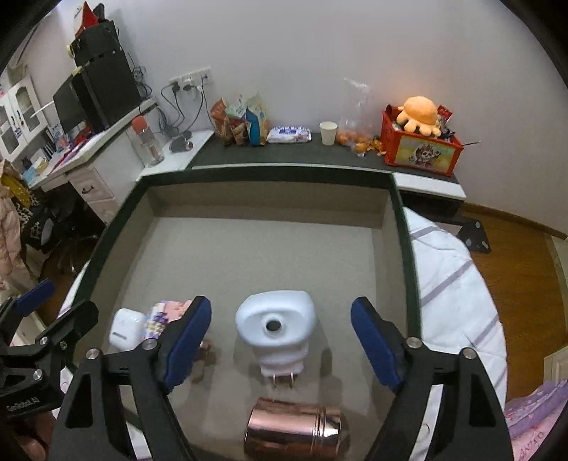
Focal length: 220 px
(1) Can you tell how much farther the camera is from the tray located at x=403, y=227 than from the white plug adapter located at x=275, y=328 in centimetres? Roughly is fine. Leave out the unit.
Solution: 3
(2) Check whether the distance from the camera to the spot at x=365, y=388 exceeds 5.5 centimeters. Answer yes or no.
Solution: yes
(3) Answer this for the image: the spot at x=444, y=185 closer to the camera than the spot at x=208, y=411? Answer yes or no.
Solution: no
(4) Out of the spot at x=252, y=381 and the spot at x=222, y=280, which is closer in?
Solution: spot at x=252, y=381
